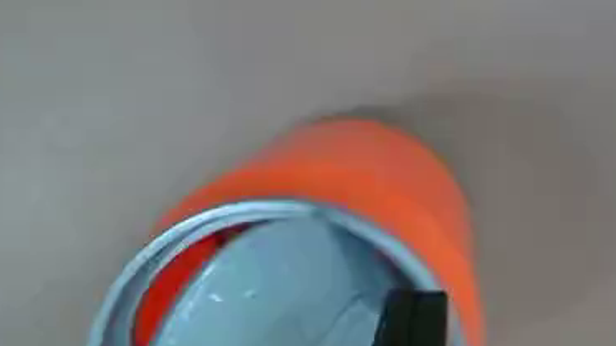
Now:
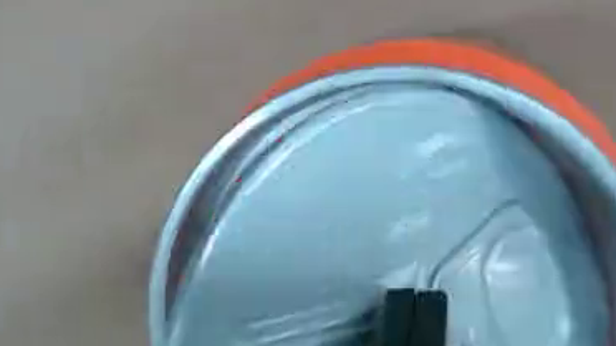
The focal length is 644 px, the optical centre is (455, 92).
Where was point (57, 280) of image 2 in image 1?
[13, 331]
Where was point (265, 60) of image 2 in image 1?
[193, 141]
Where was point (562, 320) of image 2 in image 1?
out of view
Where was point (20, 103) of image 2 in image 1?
out of view
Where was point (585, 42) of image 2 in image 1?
[463, 124]
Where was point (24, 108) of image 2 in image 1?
out of view
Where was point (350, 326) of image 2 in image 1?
out of view
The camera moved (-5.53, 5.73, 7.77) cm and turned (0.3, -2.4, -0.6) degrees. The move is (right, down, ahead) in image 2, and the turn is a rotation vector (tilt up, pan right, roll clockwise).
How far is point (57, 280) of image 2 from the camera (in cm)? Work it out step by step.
Same point in image 1: (13, 331)
Lens distortion: small
Corrected for the turn = (13, 331) rotated by (-0.3, 2.4, 0.6) degrees = (48, 324)
Disparity in y = 324 - 280 = 44 px
Pixels from centre = 324 - 92 = 232 px
Depth = (focal length * move down - pixels from centre * move ahead) / disparity = (644 * 5.73 - 232 * 7.77) / 44 = (3690.12 - 1802.64) / 44 = 1887.48 / 44 = 42.9 cm
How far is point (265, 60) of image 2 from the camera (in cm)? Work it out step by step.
Same point in image 1: (193, 141)
Lens distortion: small
Corrected for the turn = (193, 141) rotated by (-0.3, 2.4, 0.6) degrees = (223, 141)
Disparity in y = 141 - 60 = 81 px
Pixels from centre = 141 - 92 = 49 px
Depth = (focal length * move down - pixels from centre * move ahead) / disparity = (644 * 5.73 - 49 * 7.77) / 81 = (3690.12 - 380.73) / 81 = 3309.39 / 81 = 40.9 cm
